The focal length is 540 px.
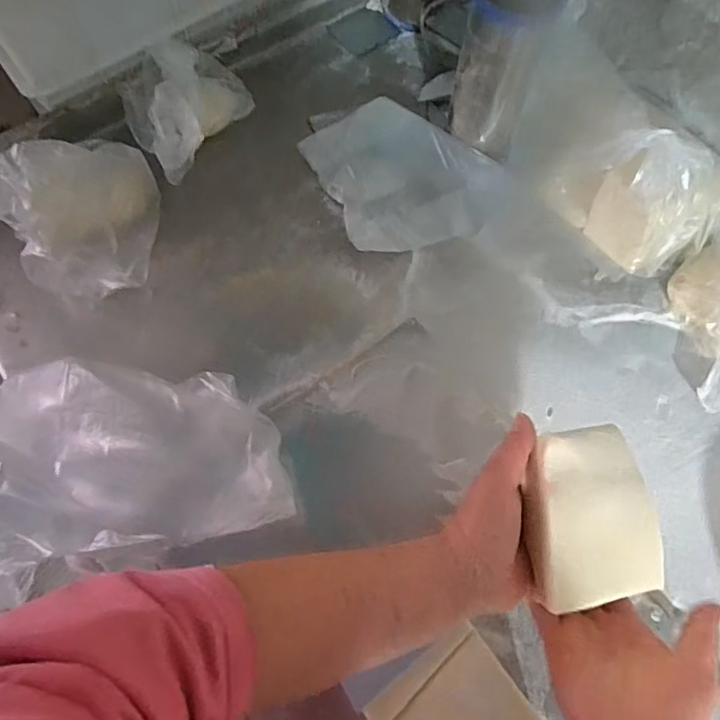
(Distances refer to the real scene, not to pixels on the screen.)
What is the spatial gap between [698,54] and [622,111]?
3.80 inches

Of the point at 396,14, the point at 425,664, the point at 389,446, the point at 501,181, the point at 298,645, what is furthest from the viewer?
the point at 396,14

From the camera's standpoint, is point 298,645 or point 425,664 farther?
point 425,664

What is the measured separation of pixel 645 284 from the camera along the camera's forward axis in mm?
640

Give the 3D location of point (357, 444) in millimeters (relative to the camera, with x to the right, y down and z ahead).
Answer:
(-3, 85, 539)

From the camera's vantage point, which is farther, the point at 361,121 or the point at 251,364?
the point at 361,121

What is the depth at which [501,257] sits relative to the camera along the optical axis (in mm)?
640

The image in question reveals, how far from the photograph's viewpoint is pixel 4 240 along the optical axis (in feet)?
2.017

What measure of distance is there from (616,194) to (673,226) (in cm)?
7.1

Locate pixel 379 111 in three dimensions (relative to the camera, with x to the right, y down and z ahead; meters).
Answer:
(0.025, -0.321, 0.696)

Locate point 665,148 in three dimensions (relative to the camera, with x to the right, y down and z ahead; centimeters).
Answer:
(31.2, -21.6, 55.0)

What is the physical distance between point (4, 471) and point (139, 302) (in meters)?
0.236

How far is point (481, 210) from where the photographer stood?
660 mm

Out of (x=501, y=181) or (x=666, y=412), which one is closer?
(x=666, y=412)

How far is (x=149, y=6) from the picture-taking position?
0.637m

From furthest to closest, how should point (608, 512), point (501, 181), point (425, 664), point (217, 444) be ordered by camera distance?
point (501, 181) → point (217, 444) → point (425, 664) → point (608, 512)

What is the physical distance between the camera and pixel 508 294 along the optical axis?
0.620 meters

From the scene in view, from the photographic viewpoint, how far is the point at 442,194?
67.5cm

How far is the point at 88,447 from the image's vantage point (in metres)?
0.447

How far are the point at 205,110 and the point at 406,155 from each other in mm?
263

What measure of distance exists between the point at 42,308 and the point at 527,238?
564mm

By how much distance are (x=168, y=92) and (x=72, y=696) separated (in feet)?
2.017

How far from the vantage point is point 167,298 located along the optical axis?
61.8 cm
